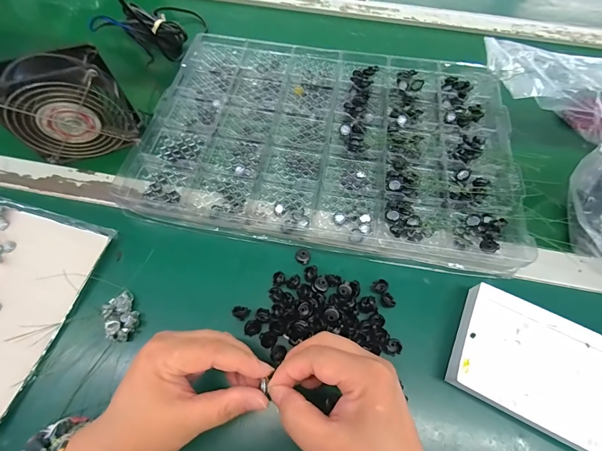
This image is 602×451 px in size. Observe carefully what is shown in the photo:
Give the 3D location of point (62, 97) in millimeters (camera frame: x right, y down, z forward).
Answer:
(-258, -138, 342)

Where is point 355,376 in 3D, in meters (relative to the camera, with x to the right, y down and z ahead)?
(0.032, 0.089, 0.186)

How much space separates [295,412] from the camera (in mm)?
188

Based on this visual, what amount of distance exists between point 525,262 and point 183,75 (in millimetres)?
477

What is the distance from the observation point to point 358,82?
1.485 ft

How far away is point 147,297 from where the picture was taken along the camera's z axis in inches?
12.89

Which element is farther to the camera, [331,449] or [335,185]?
[335,185]

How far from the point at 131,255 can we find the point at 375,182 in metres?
0.290

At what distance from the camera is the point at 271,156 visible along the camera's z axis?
38.8 centimetres

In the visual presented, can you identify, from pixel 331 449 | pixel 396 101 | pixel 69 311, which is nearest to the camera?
pixel 331 449

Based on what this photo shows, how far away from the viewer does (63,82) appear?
0.330 meters

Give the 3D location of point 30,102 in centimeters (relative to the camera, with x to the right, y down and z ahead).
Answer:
(-28.3, -12.9, 33.2)

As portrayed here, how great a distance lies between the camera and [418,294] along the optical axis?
33.4 centimetres

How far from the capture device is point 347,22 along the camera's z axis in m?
0.562

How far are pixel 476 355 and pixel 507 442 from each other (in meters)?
0.071

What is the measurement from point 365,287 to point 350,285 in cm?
2.1

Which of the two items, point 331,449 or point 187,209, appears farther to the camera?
point 187,209

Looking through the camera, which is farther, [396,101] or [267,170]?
[396,101]

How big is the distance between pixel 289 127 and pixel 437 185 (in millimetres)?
199

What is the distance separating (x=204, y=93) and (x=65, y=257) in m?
0.272

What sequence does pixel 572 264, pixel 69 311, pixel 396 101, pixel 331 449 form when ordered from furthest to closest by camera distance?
pixel 396 101, pixel 572 264, pixel 69 311, pixel 331 449

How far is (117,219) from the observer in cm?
36.1

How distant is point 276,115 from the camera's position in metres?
0.424
